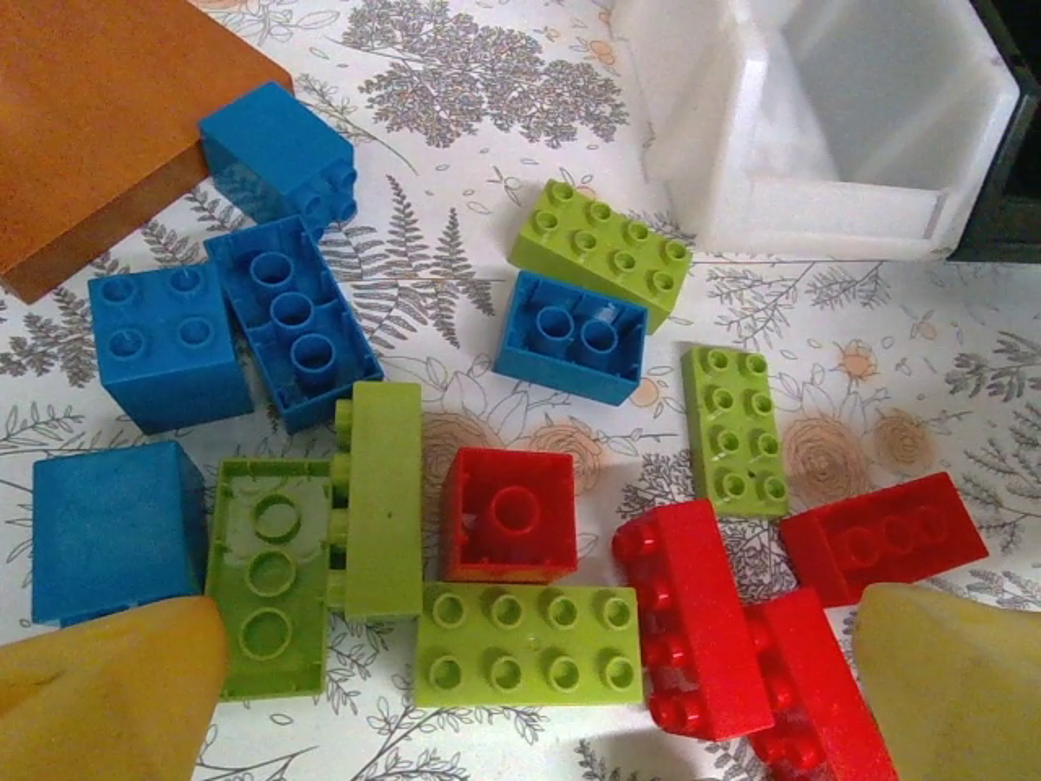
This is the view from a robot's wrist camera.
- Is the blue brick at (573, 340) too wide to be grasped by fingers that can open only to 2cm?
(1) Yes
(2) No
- (1)
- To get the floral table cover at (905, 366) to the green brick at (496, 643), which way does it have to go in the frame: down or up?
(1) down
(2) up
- (1)
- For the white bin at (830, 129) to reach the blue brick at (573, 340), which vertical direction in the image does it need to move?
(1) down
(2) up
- (1)
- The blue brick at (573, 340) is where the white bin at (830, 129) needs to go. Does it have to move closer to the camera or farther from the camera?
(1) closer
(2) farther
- (1)
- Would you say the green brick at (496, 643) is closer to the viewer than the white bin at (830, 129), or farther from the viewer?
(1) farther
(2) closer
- (2)
